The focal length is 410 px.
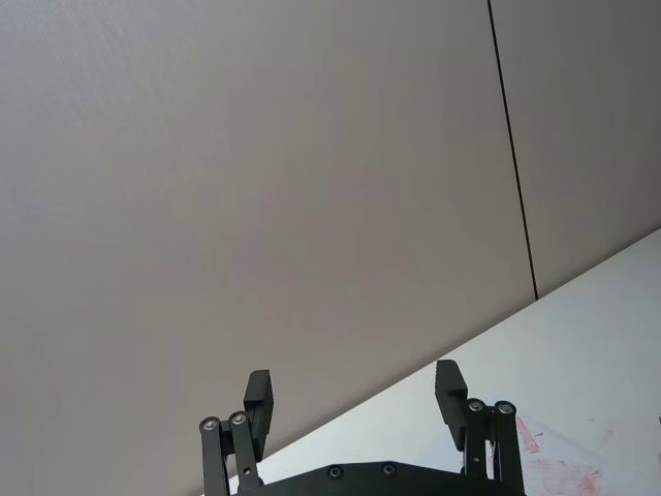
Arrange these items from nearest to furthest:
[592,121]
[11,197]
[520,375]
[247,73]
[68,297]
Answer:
[11,197] < [68,297] < [247,73] < [520,375] < [592,121]

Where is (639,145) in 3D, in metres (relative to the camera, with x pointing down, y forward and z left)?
(-0.140, 0.585, -0.447)

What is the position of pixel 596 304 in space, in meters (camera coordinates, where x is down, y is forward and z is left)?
(0.077, 0.494, -0.324)

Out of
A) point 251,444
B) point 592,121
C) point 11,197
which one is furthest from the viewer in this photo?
point 592,121

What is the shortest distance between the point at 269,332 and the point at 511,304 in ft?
1.06

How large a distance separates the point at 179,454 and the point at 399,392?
22.4 cm

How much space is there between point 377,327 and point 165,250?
0.23m

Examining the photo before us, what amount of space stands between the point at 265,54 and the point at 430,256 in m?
0.27

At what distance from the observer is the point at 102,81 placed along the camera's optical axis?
0.30 metres

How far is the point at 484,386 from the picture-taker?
0.41 meters

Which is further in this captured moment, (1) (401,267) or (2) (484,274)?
(2) (484,274)

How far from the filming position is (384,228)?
42.5 cm

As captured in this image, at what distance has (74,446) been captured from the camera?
1.072 ft

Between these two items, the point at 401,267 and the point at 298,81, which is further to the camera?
the point at 401,267

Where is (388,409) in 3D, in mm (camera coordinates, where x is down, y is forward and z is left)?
(172, 415, -58)

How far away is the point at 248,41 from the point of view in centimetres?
34.2

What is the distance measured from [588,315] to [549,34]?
337 millimetres

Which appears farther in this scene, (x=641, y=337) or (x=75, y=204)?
(x=641, y=337)

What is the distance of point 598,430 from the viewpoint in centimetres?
32.7

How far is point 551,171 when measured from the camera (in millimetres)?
517

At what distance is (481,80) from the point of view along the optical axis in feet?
1.48

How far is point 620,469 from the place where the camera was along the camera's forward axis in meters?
0.29

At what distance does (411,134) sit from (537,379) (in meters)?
0.28
